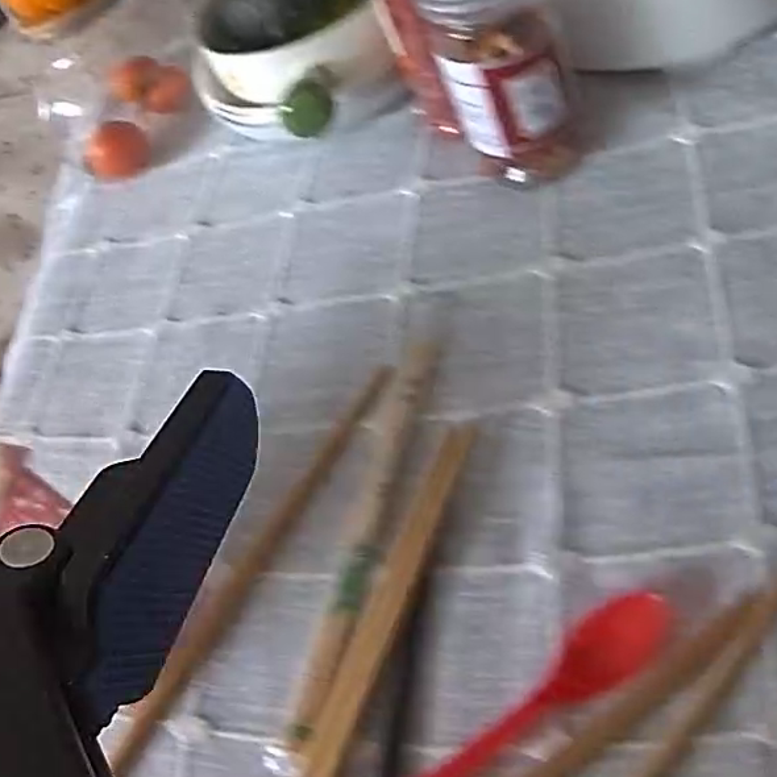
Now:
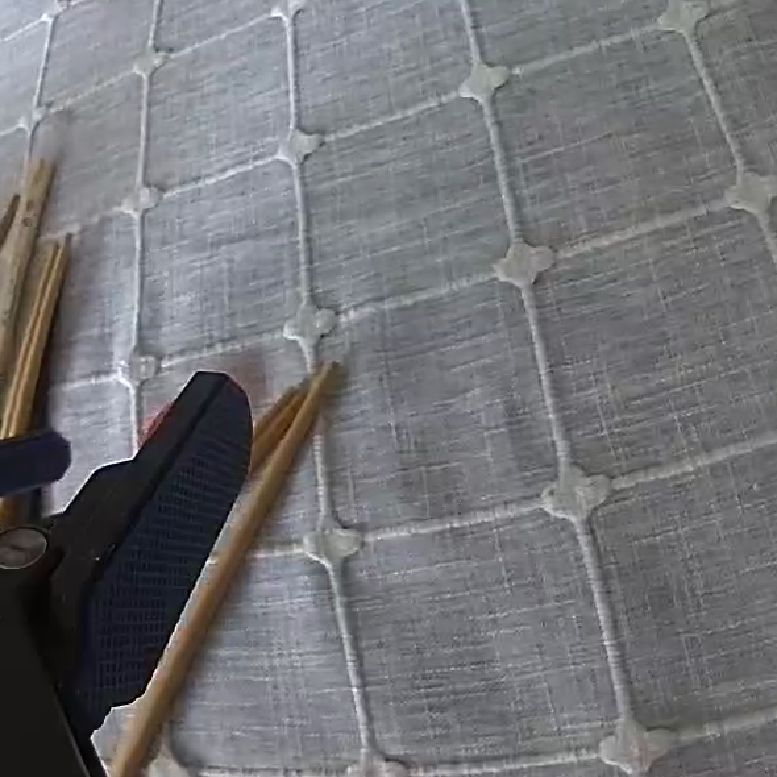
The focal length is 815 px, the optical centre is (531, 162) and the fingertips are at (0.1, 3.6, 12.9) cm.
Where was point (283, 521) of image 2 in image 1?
[732, 711]
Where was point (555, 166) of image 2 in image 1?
out of view
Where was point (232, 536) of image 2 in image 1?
[676, 724]
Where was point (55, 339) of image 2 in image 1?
[451, 522]
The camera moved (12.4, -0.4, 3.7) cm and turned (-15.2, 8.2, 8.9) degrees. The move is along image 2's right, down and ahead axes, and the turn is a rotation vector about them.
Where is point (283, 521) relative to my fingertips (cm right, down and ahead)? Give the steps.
Same point in image 1: (732, 711)
Lens distortion: too large to triangulate
Estimated depth ~ 21.5 cm
Right of the camera ~ -7.3 cm
Down from the camera ~ 10.5 cm
Offset = (right, down, depth) - fingertips = (-7.3, 10.5, 21.5) - (0.1, 3.6, 12.9) = (-7.4, 6.9, 8.6) cm
Is that point where the fingertips would close? no
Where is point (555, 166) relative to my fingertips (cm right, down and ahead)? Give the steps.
Same point in image 1: out of view, so can't triangulate
Estimated depth ~ 25.2 cm
Right of the camera = (x - centre x) * depth / focal length = (555 - 531) * 25.2 / 815 = 0.7 cm
Down from the camera = (y - centre y) * depth / focal length = (166 - 162) * 25.2 / 815 = 0.1 cm
Offset = (right, down, depth) - fingertips = (0.7, 0.1, 25.2) - (0.1, 3.6, 12.9) = (0.6, -3.5, 12.3) cm
Is that point where the fingertips would close? no
